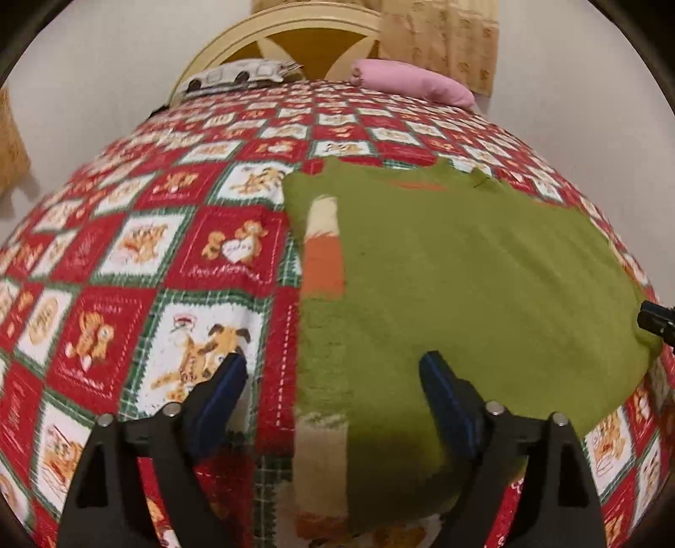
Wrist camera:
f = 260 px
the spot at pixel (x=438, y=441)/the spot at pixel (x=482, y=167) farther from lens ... The spot at pixel (x=482, y=167).
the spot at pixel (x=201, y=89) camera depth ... 34.9 in.
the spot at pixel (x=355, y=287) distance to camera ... 4.8 in.
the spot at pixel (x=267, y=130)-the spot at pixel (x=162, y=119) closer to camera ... The spot at pixel (x=267, y=130).
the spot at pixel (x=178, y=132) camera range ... 18.3 in.
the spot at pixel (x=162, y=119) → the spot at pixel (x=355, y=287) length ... 39.8 in.
